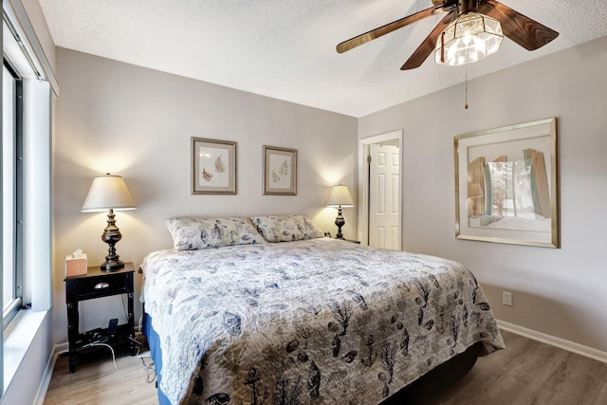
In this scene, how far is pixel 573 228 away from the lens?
231 centimetres

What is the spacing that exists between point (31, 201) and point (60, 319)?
1.00m

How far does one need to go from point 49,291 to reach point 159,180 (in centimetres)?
118

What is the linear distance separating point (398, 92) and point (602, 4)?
1664 millimetres

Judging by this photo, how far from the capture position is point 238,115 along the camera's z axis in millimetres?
3186

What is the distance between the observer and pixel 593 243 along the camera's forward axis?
2.22 meters

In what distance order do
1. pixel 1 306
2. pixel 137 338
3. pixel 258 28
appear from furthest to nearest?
pixel 137 338 → pixel 258 28 → pixel 1 306

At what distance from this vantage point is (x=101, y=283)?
2123 mm

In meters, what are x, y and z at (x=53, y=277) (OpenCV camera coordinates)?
(-1.90, 0.57, 2.20)

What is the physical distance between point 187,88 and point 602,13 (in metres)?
3.27

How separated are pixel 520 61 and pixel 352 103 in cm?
170

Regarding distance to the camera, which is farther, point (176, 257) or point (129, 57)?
point (129, 57)

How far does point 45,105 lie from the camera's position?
194 centimetres

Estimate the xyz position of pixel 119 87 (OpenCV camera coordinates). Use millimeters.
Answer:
(-1621, -1009, 2541)

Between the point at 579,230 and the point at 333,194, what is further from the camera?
the point at 333,194

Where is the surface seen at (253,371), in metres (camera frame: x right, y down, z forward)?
(-0.16, 0.54, 0.93)

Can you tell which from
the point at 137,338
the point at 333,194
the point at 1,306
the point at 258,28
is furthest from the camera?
the point at 333,194

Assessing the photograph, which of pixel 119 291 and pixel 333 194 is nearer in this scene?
pixel 119 291

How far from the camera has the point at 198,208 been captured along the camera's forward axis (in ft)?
9.62

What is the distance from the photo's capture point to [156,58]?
2.50m

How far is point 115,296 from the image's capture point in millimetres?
2488

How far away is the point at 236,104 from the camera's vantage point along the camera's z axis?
3.17 meters

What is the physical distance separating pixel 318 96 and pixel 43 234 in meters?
2.81
